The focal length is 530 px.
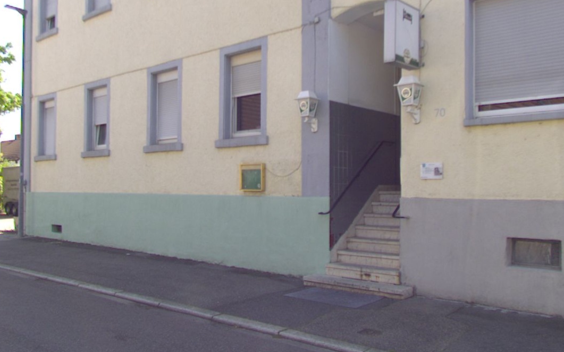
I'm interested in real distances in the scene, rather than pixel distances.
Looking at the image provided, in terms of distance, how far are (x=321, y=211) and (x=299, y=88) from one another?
76.1 inches

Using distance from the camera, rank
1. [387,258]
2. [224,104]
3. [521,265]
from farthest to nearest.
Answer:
[224,104] → [387,258] → [521,265]

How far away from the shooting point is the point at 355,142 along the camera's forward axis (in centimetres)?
864

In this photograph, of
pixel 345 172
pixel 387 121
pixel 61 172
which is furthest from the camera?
pixel 61 172

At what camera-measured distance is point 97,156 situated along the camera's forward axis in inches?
487

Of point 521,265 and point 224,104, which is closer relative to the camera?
point 521,265

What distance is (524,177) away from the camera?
20.9 feet

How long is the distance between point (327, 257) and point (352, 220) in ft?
2.98

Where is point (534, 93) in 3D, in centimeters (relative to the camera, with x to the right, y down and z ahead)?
(296, -95, 646)

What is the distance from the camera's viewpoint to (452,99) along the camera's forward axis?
692cm

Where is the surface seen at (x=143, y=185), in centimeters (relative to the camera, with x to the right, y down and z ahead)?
(-298, 18, 1121)

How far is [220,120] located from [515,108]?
4.97 meters

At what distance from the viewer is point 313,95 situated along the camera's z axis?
26.2 ft

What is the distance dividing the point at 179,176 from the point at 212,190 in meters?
1.03

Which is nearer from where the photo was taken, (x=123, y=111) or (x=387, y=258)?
(x=387, y=258)

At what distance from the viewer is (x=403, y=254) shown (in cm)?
769

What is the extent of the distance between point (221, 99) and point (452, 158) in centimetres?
444

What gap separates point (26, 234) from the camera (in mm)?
14873

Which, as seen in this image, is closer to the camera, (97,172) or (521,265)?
(521,265)

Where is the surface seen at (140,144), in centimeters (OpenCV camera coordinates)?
(-306, -67, 1128)

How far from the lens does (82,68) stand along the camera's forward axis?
13.0 m

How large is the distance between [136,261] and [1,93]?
20.5 meters

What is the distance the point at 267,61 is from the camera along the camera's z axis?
894cm
